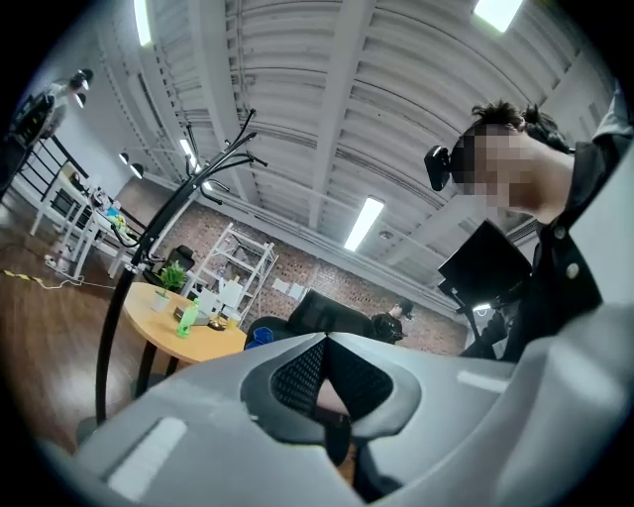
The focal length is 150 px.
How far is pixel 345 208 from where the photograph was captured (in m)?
2.414

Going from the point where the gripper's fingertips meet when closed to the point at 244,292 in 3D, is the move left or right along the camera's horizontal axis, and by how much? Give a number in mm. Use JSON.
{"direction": "left", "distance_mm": 1210}

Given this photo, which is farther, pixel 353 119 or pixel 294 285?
pixel 294 285

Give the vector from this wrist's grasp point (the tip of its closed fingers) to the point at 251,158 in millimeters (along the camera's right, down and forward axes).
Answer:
(-266, -416, 359)

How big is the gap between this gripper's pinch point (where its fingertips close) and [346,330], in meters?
0.473

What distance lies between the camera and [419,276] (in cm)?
307.6

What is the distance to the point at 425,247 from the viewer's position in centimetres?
189.3

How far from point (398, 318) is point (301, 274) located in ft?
6.408

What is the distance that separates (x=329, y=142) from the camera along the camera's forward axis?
53.15 inches

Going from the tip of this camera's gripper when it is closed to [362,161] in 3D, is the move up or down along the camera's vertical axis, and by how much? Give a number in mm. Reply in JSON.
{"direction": "up", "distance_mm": 1233}

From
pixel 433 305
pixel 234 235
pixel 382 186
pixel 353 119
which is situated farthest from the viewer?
pixel 433 305

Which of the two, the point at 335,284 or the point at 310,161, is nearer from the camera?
the point at 310,161

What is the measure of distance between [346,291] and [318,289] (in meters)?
0.573

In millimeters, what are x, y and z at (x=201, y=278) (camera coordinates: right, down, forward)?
(-2497, 467, 2640)

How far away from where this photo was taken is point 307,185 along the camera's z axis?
237.9cm

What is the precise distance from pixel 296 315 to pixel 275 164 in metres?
2.558

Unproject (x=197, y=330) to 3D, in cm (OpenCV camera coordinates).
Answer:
(-76.1, 45.7, 71.6)

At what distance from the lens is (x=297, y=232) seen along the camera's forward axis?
3055mm

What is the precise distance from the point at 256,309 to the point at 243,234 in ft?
5.587

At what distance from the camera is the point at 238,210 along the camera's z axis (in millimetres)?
3325

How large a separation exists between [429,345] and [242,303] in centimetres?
415.6

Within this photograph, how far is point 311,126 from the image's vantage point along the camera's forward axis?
1.476 m

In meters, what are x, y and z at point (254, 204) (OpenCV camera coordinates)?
(-1.538, -1.203, 3.184)

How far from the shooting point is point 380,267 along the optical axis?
2.820 metres

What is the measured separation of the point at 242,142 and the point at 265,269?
2.600 meters

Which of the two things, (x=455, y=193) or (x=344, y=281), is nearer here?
(x=455, y=193)

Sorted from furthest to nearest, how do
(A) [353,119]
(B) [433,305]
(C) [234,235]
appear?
(B) [433,305] > (C) [234,235] > (A) [353,119]
